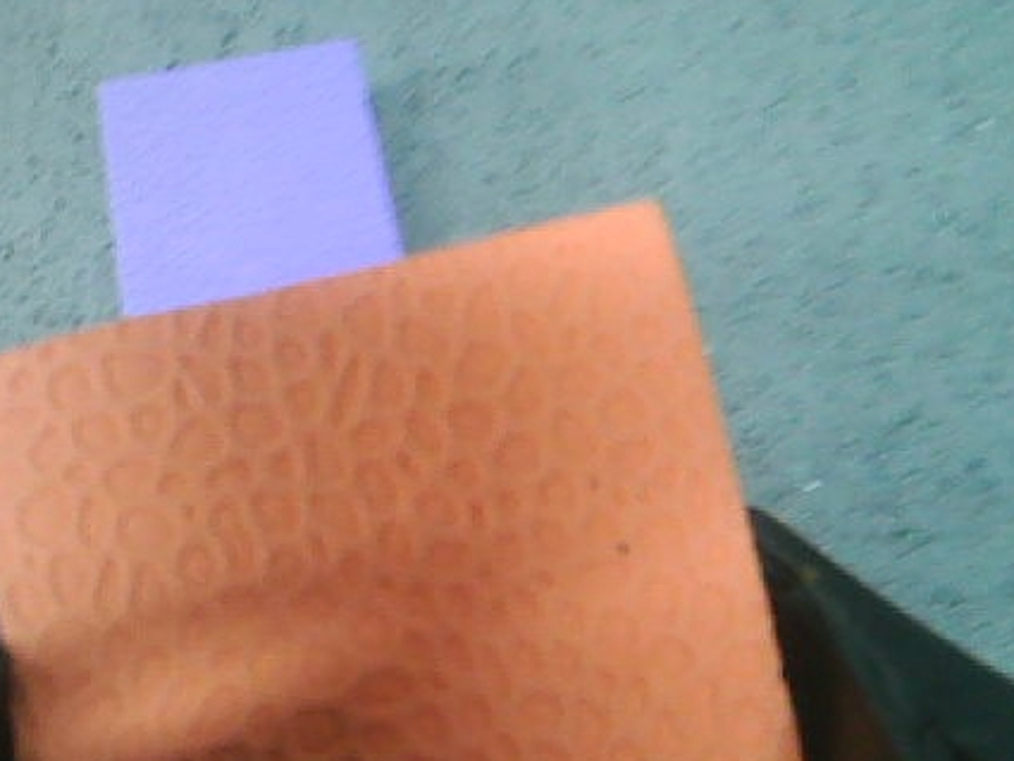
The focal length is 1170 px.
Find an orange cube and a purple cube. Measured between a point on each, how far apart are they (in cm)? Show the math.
Orange cube: at (375, 590), depth ≈ 8.9 cm
Purple cube: at (249, 168), depth ≈ 25.4 cm
Difference across the image ≈ 6.2 cm
Depth difference = 25.4 - 8.9 = 16.5 cm
Distance = √(difference across the image² + depth difference²) = √(6.2² + 16.5²) = 17.6 cm
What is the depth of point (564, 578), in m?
0.090
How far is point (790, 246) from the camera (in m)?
0.305
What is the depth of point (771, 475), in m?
0.283
